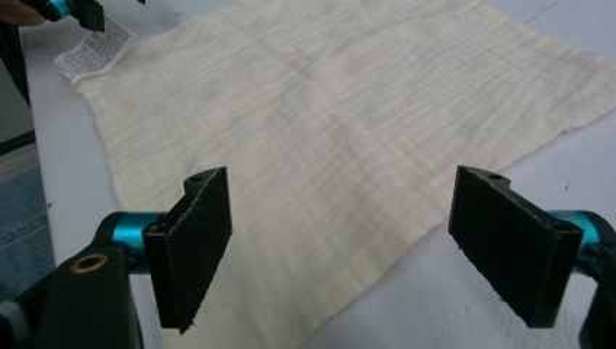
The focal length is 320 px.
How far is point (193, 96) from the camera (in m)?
0.229
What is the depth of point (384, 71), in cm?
21.8
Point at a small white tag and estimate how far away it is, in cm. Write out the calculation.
Location: (90, 60)
Edges: (67, 76), (125, 28)
Apparent size = √((125 − 67)² + (76 − 28)²) = 75 px
True size ≈ 6.2 cm
Distance from the camera = focal length × true size ÷ apparent size = 320 × 6.2 ÷ 75 = 26.5 cm
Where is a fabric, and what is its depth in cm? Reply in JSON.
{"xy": [334, 96], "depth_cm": 20.8}
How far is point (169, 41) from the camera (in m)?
0.285
